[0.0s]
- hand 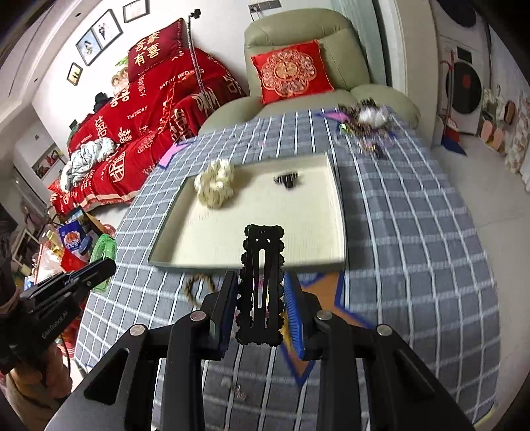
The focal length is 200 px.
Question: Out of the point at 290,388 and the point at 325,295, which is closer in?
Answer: The point at 290,388

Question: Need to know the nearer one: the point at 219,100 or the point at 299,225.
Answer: The point at 299,225

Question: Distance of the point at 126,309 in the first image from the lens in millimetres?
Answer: 287 mm

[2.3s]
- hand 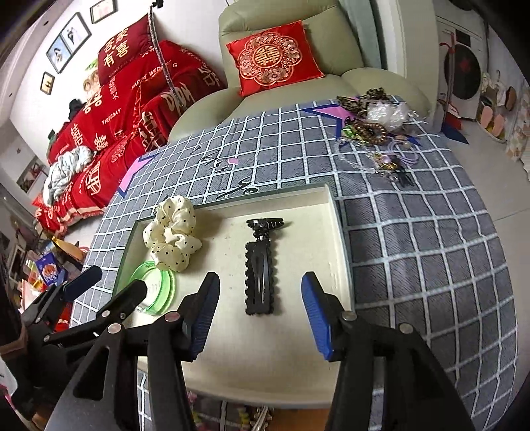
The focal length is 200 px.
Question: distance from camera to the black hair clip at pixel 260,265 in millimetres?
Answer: 205 mm

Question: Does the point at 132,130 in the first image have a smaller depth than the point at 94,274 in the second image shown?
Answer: No

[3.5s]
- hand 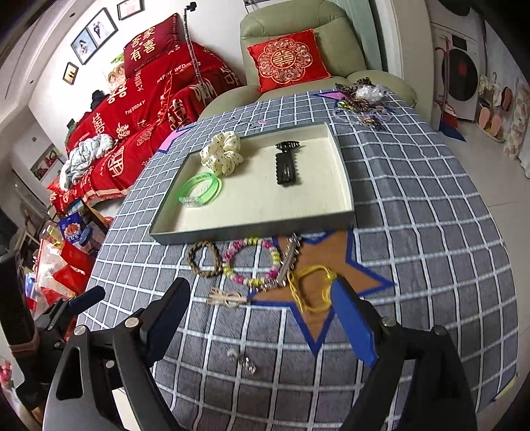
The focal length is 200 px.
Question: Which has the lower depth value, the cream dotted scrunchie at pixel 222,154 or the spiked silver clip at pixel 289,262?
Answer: The spiked silver clip

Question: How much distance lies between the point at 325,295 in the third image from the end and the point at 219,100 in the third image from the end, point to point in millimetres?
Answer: 1408 mm

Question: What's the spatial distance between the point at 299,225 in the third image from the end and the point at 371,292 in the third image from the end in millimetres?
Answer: 135 mm

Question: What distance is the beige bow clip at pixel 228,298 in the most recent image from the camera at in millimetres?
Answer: 218 mm

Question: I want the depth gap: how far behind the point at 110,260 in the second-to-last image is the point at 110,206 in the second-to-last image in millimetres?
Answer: 110 mm

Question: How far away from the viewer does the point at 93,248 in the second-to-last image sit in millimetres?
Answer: 356 mm

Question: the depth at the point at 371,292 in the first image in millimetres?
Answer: 200 mm

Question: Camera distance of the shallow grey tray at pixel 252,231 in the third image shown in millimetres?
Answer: 241 mm

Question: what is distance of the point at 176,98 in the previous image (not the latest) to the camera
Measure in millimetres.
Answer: 816 mm

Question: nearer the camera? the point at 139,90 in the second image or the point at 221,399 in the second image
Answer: The point at 221,399 in the second image

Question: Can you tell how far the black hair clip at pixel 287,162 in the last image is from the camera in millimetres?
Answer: 309 mm

